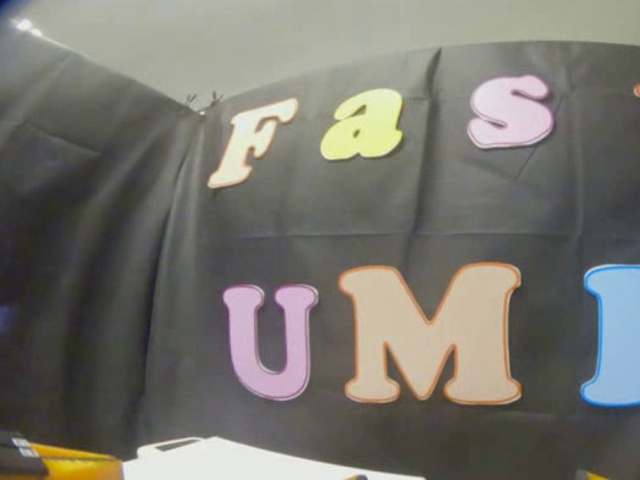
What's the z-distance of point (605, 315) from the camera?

54.2cm

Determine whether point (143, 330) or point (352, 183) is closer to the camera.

point (352, 183)

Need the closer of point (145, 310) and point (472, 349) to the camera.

point (472, 349)

